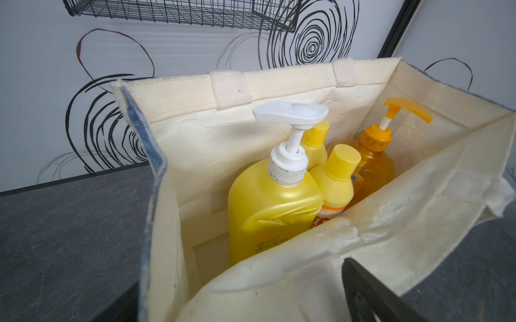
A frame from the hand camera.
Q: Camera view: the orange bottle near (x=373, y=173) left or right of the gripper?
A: I'm going with right.
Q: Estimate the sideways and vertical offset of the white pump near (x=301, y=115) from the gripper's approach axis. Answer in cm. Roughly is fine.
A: In the end effector's frame, pointing the fingers straight at the white pump near (x=301, y=115) calls for a shift of 3cm right and 6cm up.
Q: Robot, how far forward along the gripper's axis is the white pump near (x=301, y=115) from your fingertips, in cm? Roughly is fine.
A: About 6cm, forward only.
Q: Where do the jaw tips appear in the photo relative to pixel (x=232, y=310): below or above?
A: In the photo, the jaw tips are above pixel (x=232, y=310).
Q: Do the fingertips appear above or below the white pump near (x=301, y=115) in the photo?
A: The fingertips appear below the white pump near (x=301, y=115) in the photo.
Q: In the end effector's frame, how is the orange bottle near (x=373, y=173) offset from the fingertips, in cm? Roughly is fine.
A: Move the gripper 17cm right, 4cm down and 16cm forward.
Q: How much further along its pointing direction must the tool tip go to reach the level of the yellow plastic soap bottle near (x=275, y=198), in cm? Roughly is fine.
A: Close to 7cm.
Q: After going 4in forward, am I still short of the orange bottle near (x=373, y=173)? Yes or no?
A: Yes.
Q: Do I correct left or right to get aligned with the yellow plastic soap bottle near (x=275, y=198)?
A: Right for the yellow plastic soap bottle near (x=275, y=198).
